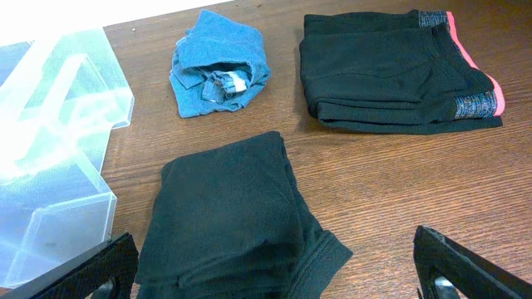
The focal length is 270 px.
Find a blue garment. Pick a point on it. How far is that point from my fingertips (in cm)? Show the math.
Where the fingertips would meet: pixel (263, 247), depth: about 9.5 cm
Blue garment: pixel (220, 71), depth: about 31.1 cm
Ahead = object depth - fingertip depth = 31.1 - 9.5 = 21.6 cm
Right of the fingertips: about -4.9 cm
Down from the fingertips: about -12.3 cm
Straight-line distance = sqrt(ahead^2 + right^2 + down^2) = sqrt(21.6^2 + (-4.9)^2 + (-12.3)^2) = 25.3 cm
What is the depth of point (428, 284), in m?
0.085
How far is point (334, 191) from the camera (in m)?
0.241
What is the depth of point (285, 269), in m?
0.181
